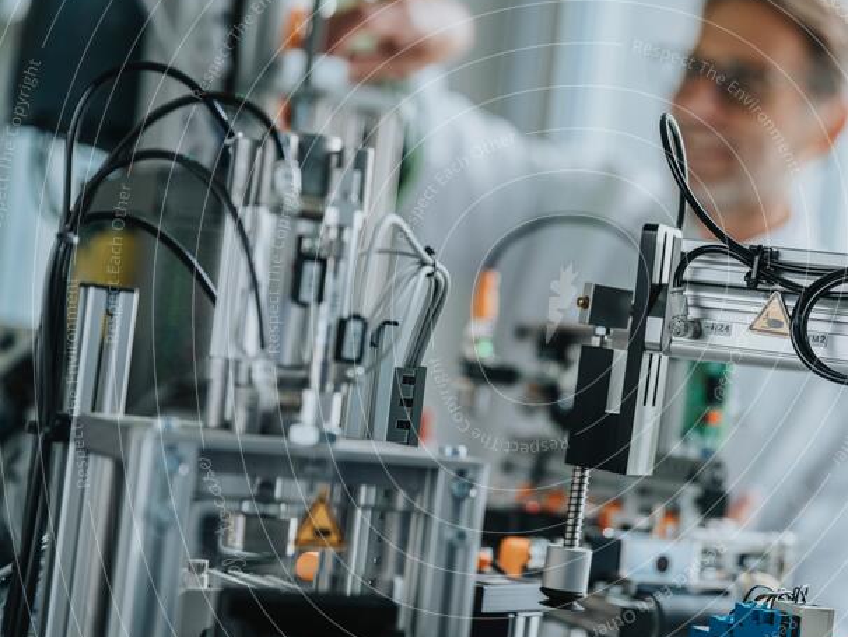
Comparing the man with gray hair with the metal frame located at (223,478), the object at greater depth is the man with gray hair.
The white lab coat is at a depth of 7.7 ft.
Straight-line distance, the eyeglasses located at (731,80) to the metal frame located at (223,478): 3.2 ft.
